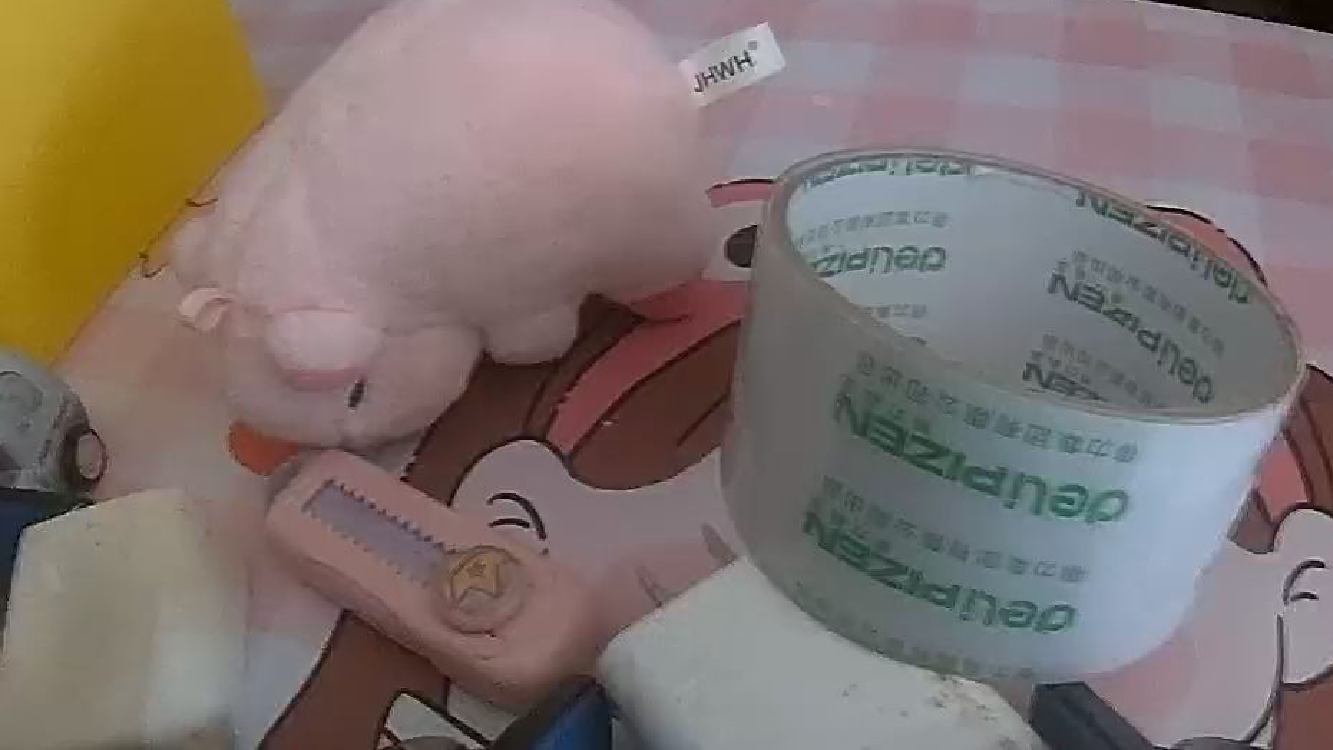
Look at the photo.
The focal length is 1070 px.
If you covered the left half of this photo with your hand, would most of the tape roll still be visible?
yes
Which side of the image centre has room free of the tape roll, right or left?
left
